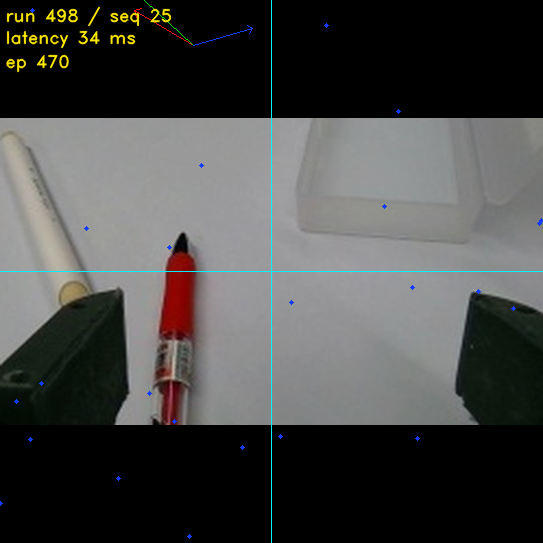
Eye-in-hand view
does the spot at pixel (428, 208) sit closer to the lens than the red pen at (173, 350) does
no
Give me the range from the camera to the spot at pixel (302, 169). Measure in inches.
about 8.4 in
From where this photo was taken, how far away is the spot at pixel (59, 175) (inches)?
about 9.6 in
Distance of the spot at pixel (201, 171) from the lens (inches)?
about 9.4 in
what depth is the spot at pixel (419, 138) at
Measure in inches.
about 9.7 in
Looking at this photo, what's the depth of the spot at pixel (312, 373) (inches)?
about 6.1 in
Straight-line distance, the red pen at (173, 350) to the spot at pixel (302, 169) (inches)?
about 4.1 in
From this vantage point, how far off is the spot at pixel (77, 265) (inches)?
about 7.4 in
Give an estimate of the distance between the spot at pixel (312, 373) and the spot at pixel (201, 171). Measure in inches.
about 5.0 in
